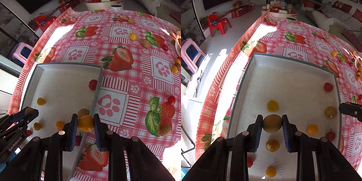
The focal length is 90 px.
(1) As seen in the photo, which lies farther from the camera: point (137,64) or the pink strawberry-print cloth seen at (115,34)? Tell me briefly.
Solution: The more distant is the pink strawberry-print cloth seen at (115,34).
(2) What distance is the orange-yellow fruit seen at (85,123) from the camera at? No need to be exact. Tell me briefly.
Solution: It's about 0.10 meters away.
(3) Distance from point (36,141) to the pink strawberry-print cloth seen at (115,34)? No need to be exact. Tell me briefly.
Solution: Approximately 0.31 meters.
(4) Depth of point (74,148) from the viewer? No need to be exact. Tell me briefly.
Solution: That's 0.16 meters.
